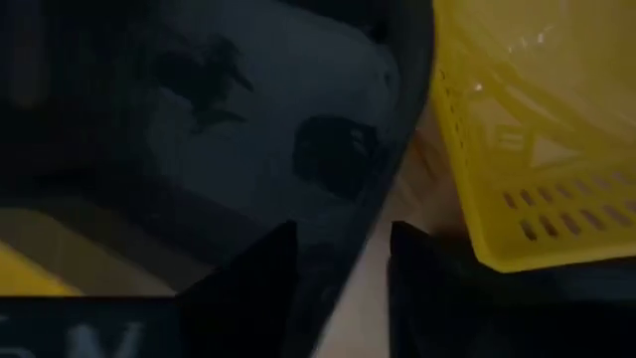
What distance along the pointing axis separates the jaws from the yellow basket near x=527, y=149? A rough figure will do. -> That'd be 7 cm.
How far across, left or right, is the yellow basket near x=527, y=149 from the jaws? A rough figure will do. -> From here, 10 cm to the right.
